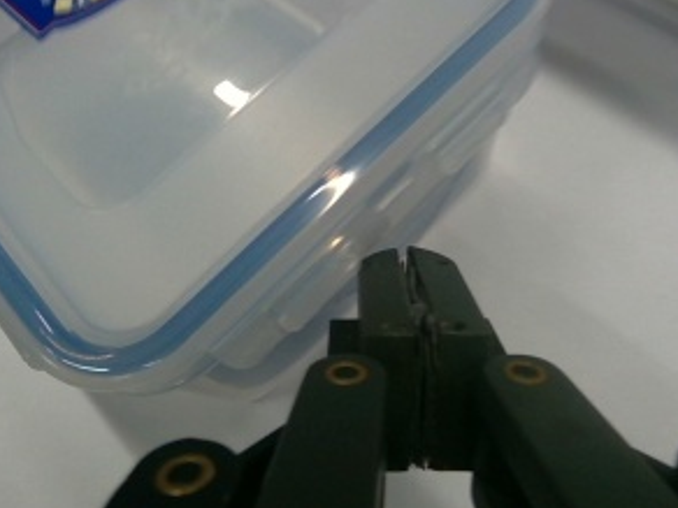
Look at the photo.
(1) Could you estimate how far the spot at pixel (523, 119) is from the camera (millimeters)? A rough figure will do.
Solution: 166
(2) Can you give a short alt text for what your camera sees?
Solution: A dark robotic gripper with closed fingers beside a clear plastic food container with a blue seal.
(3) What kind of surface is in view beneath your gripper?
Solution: It is a plain, smooth, whitish surface.
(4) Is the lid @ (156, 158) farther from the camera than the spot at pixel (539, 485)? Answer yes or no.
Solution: Yes
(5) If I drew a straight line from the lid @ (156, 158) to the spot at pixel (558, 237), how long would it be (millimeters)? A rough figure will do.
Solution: 138
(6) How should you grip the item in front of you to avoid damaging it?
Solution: Grip it gently but firmly by its sides, since squeezing too hard could bend the plastic.
